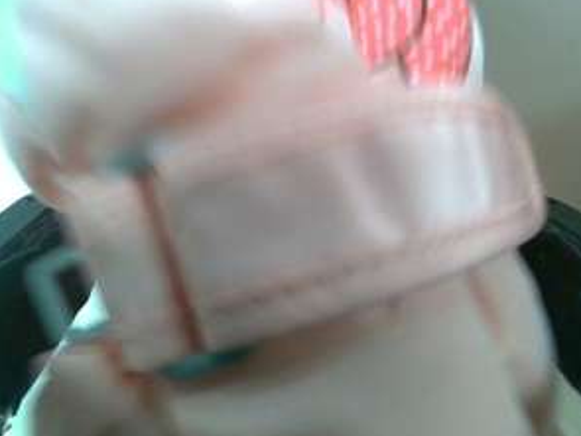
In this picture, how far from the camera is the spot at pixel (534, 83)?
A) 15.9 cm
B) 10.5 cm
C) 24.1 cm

A) 15.9 cm

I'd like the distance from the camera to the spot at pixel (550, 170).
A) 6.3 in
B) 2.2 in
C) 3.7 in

A) 6.3 in

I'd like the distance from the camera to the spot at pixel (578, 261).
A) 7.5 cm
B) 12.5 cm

A) 7.5 cm

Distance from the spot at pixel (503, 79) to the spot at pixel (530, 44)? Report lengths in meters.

0.017 m

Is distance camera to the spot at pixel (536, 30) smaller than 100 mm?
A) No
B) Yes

A) No

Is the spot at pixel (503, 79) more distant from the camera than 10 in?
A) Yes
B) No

B) No

